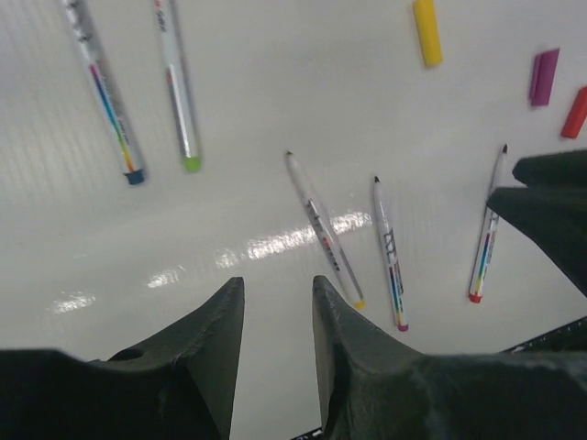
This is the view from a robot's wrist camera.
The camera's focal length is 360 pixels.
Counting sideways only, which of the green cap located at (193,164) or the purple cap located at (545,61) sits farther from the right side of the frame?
The green cap
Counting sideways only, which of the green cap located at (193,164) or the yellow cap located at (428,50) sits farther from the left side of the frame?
The yellow cap
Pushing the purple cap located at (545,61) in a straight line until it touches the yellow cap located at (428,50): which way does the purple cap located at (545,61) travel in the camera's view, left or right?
Left
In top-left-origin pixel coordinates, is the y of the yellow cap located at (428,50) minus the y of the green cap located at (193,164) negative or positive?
Negative
